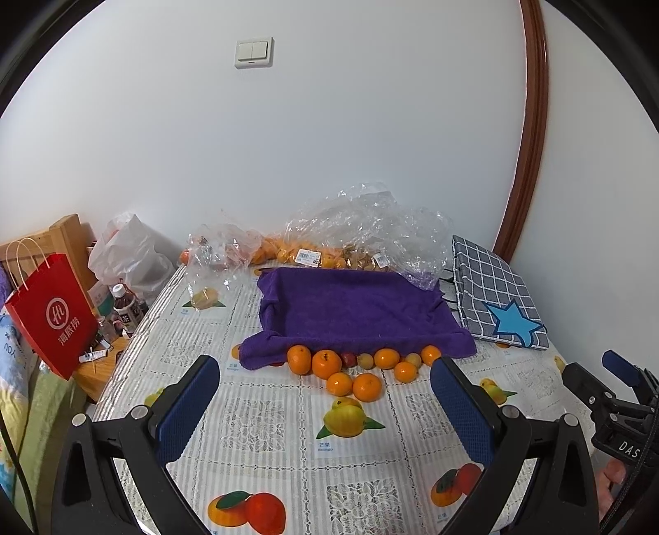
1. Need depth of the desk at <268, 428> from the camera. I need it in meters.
0.266
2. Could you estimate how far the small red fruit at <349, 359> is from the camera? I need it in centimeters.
35.9
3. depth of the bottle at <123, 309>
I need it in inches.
16.7
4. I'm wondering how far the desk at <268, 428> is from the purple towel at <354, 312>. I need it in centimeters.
26.8
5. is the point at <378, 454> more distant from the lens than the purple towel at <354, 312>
No.
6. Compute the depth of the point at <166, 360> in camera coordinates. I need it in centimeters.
32.8
